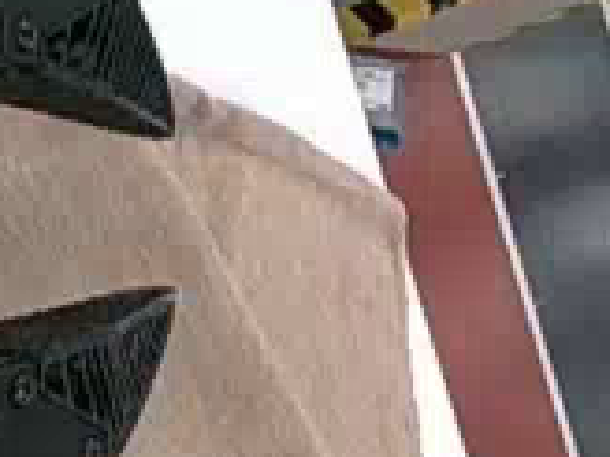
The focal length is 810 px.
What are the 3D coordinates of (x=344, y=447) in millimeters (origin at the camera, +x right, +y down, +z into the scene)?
(19, 99, 368)

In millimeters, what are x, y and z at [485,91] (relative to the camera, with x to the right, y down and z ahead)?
(732, -558, 3182)

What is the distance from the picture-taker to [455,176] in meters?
2.675

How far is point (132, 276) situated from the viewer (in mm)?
291

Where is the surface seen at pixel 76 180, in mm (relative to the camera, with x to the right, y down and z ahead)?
(-73, -16, 281)

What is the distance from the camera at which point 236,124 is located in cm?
34.9

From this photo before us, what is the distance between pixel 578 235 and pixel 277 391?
12.255 ft

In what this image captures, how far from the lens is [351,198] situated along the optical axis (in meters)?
0.409

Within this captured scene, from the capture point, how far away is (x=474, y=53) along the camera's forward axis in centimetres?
317.7

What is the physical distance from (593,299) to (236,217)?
12.238 feet

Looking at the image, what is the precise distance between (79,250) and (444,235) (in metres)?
2.253

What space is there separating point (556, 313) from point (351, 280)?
303.3 cm

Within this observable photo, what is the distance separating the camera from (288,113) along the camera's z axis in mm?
405

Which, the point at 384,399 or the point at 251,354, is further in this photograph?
the point at 384,399

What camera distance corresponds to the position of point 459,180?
8.900ft

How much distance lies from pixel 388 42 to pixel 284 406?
87.23 inches

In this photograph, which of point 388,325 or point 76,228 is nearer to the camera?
point 76,228

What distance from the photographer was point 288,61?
416 millimetres

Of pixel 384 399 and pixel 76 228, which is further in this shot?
pixel 384 399

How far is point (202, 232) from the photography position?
31.0cm

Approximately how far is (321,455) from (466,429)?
2058 millimetres
